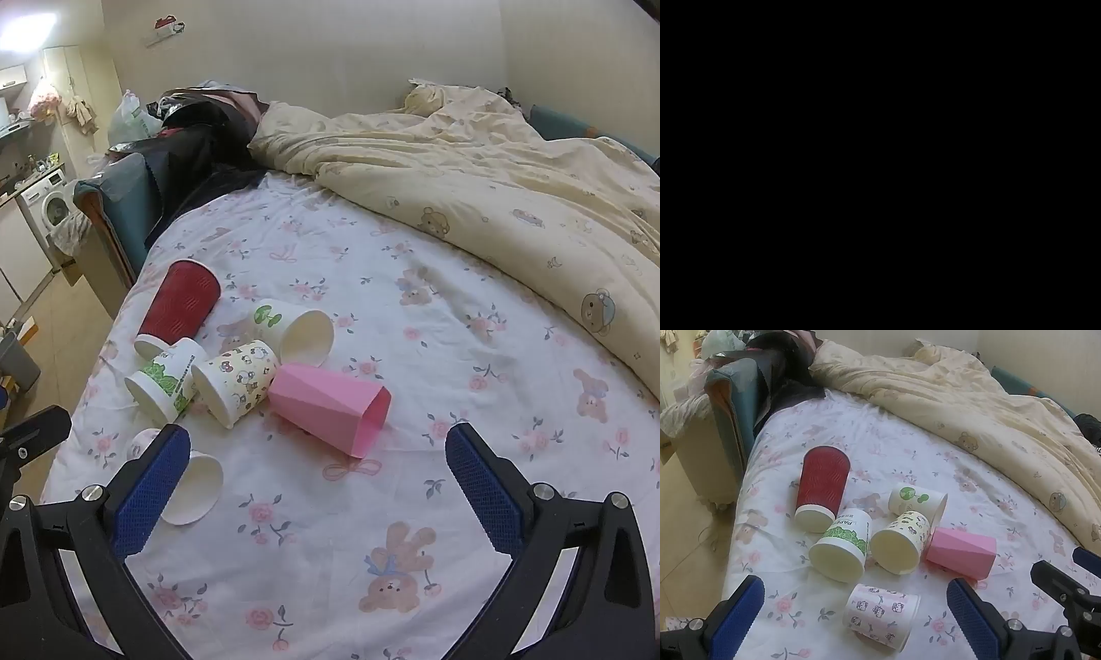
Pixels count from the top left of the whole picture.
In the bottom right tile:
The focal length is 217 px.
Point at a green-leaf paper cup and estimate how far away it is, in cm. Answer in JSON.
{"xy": [843, 544], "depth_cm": 24.3}
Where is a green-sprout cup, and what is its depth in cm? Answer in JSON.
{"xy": [917, 500], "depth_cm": 31.5}
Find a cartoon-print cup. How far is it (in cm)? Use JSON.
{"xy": [901, 542], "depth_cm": 25.7}
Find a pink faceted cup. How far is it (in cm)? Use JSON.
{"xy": [961, 553], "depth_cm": 26.8}
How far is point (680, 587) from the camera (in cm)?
68.7
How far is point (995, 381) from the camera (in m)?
0.837
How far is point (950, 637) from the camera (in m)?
0.231
